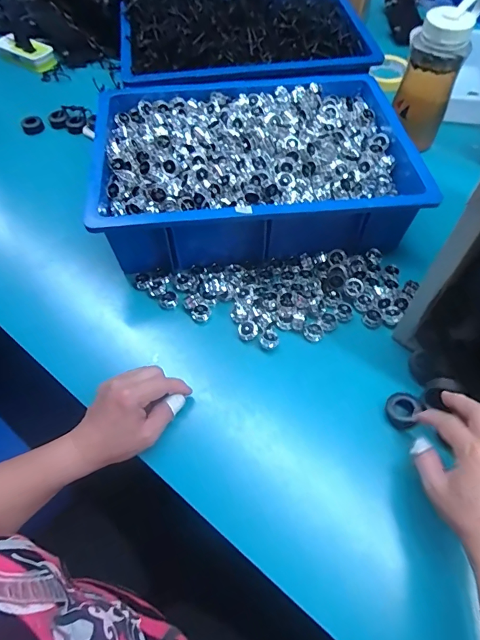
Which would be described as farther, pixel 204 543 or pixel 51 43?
pixel 51 43

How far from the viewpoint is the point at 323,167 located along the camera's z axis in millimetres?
575

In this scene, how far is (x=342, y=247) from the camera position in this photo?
1.924 feet

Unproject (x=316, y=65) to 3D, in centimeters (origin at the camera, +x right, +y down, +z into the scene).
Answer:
(13.2, -43.6, 69.3)

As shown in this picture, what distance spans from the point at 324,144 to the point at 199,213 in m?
0.233

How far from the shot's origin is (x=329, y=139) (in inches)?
23.57

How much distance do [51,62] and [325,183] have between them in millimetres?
852

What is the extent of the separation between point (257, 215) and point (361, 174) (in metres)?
0.181

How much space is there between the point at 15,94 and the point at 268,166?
92.4cm

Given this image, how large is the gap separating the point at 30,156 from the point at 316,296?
1178 mm

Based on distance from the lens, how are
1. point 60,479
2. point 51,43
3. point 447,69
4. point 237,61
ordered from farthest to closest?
point 51,43 > point 237,61 > point 447,69 > point 60,479

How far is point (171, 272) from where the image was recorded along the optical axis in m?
0.581

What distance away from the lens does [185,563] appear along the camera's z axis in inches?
20.73

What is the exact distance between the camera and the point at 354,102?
2.200ft

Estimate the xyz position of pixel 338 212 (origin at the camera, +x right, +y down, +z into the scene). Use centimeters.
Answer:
(12.5, -13.6, 51.2)

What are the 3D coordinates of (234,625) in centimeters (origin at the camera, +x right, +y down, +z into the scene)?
(-0.7, 35.2, 46.6)

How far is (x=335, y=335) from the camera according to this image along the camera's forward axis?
52.7cm

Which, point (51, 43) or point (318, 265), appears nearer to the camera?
point (318, 265)

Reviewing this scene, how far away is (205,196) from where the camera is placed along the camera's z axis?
0.531 m

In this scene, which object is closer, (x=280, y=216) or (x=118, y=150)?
(x=280, y=216)

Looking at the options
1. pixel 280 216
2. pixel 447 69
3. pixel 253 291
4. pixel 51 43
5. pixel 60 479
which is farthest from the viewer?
pixel 51 43

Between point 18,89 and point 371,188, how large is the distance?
102.3cm

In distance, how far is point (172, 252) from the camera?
1.810 ft
